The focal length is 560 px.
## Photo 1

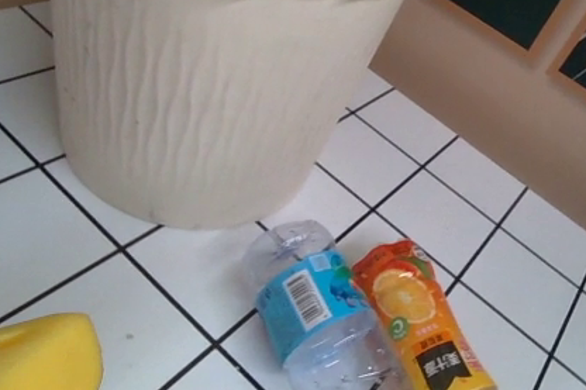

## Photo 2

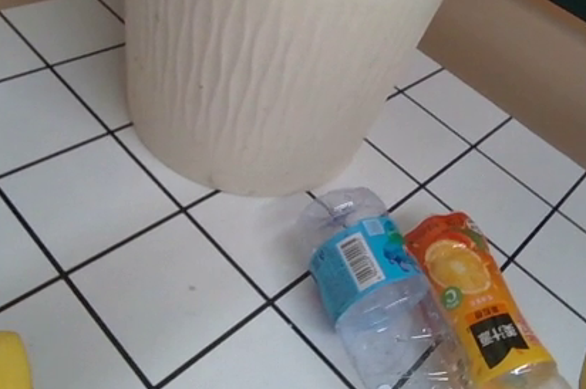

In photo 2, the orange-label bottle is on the right.
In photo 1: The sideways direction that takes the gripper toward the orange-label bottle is right.
